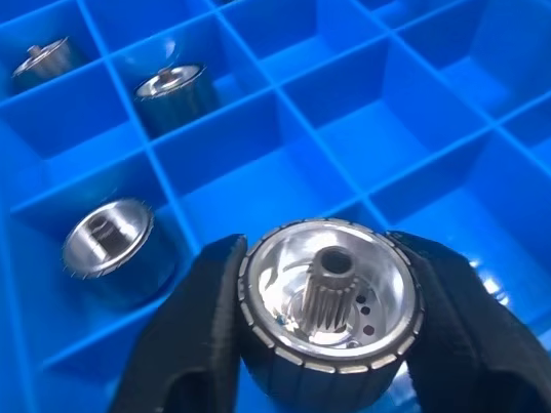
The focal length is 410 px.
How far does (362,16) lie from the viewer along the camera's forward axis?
6.60 inches

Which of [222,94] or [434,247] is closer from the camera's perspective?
[434,247]

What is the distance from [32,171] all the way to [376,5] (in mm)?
182

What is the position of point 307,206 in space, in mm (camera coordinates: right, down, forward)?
(12, 0, 154)

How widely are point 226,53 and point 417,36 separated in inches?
3.33

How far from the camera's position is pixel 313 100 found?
0.16 m

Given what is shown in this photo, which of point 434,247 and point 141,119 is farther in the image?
point 141,119

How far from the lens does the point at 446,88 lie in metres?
0.14

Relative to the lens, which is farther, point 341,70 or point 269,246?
point 341,70

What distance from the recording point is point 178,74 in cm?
17.8

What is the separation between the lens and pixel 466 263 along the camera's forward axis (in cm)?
7.4

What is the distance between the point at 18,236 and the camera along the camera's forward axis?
0.13 meters

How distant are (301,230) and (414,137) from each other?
10.3 centimetres

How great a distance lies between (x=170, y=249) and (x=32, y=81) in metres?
0.12

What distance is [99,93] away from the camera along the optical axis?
0.577ft

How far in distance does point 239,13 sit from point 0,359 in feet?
0.52

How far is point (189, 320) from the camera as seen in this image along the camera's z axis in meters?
0.06

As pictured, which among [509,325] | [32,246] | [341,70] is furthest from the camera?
[341,70]

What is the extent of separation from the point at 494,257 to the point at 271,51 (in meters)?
0.14

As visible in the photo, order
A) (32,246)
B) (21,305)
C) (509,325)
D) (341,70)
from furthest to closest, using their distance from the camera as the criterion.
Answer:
(341,70) → (32,246) → (21,305) → (509,325)

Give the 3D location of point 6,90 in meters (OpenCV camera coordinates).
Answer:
(-0.123, -0.053, 0.181)

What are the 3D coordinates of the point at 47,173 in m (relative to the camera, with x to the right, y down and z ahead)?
(-0.101, -0.015, 0.177)

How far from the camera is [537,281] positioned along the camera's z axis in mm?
130
